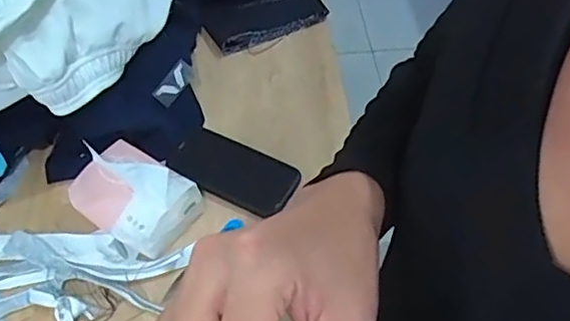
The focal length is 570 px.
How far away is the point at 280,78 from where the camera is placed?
0.797 m

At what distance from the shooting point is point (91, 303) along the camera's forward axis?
0.580 meters

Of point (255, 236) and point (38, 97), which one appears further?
point (38, 97)

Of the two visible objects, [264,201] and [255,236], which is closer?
[255,236]

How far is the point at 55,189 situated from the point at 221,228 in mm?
218

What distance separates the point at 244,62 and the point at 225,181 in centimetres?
21.9

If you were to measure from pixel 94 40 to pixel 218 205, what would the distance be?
22.3 centimetres

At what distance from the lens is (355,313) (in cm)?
26.6

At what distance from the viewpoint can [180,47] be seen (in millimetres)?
826

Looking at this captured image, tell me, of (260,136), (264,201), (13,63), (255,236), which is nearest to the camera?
(255,236)

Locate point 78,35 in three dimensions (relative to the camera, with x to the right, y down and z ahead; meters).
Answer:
(-0.221, -0.132, 0.614)

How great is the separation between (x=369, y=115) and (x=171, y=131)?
1.106ft

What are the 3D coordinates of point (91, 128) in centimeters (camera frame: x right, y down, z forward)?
(-23.8, -3.8, 69.7)

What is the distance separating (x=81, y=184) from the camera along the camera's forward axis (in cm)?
62.3

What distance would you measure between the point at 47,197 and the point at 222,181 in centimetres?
21.5

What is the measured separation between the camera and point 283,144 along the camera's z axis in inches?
28.49

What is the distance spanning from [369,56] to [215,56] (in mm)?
1404

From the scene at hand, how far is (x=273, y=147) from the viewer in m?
0.721

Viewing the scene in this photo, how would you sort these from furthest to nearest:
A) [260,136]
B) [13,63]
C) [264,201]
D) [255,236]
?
1. [260,136]
2. [264,201]
3. [13,63]
4. [255,236]

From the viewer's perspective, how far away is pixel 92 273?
1.924 ft

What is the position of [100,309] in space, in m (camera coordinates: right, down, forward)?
(-0.191, 0.153, 0.569)

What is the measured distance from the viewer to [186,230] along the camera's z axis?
24.87 inches

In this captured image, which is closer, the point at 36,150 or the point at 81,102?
the point at 81,102
